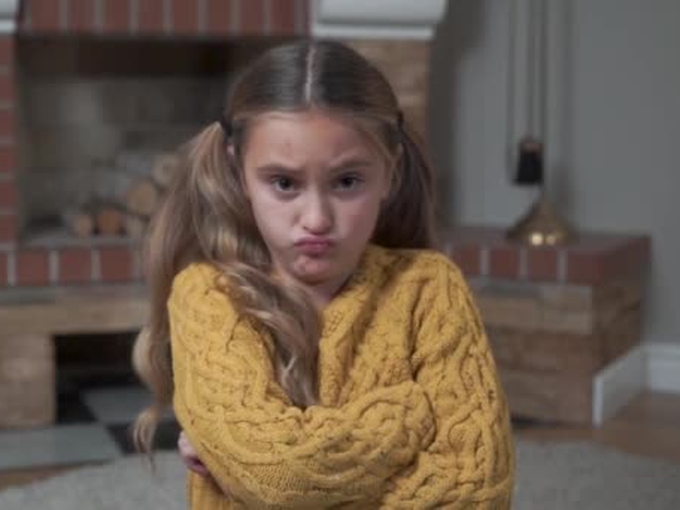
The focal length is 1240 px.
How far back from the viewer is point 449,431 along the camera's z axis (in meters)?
1.13

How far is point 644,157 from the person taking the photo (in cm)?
287

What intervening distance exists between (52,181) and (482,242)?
1073mm

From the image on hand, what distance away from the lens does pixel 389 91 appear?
1.19 metres

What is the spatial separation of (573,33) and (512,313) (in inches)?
29.3

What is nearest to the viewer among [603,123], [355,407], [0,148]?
[355,407]

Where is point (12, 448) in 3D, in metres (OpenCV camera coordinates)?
(-0.62, 0.37, 2.35)

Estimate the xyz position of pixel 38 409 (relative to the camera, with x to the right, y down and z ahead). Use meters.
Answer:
(-0.61, 0.31, 2.49)

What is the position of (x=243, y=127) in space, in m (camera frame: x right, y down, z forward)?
(-0.09, -0.12, 1.17)

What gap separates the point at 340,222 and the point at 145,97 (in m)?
2.05

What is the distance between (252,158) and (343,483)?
310 mm

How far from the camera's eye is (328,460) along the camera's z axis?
1.05 m

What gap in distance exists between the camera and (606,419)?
2.61m

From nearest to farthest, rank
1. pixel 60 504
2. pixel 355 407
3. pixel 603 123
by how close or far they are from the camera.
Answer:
1. pixel 355 407
2. pixel 60 504
3. pixel 603 123

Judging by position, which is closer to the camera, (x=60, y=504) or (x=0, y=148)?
(x=60, y=504)

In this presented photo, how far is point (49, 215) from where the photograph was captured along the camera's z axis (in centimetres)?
300

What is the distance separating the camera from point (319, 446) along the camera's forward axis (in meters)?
1.04

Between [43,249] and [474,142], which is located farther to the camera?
[474,142]

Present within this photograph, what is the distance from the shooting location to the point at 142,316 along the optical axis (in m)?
2.57

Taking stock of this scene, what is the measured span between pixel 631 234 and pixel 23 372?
4.57ft

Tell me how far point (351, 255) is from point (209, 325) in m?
0.15

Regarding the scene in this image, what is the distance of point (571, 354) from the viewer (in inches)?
101

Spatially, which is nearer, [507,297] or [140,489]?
[140,489]
